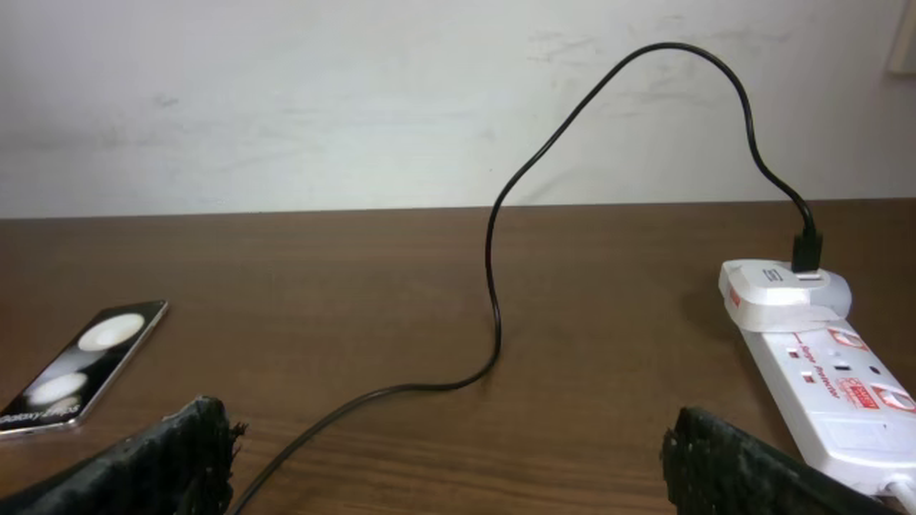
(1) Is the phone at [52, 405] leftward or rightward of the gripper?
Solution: left
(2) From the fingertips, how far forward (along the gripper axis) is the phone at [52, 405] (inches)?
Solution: 8.2
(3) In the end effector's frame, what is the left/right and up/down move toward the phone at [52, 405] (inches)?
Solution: left 12.6, then down 7.5
